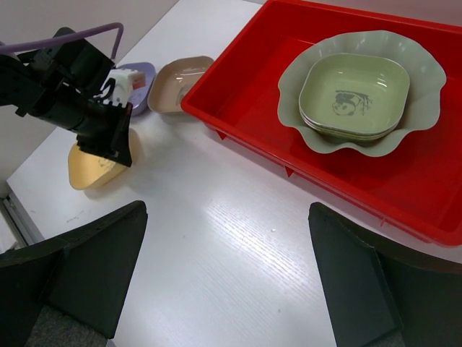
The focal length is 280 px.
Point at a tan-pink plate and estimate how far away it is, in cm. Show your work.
Position in the image: (180, 81)
Endpoints: (158, 112), (192, 57)
Size in pixels = sqrt((192 - 158)^2 + (112 - 57)^2) = 65 px
Physical size: about 14.4 cm
Depth = focal length * physical size / size in pixels = 280 * 14.4 / 65 = 62.0 cm
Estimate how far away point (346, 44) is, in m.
0.450
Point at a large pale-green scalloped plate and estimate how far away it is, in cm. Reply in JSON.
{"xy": [427, 72], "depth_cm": 38.3}
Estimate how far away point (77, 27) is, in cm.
63.8
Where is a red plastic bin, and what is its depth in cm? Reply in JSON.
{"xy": [303, 168], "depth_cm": 36.2}
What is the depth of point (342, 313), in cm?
10.2
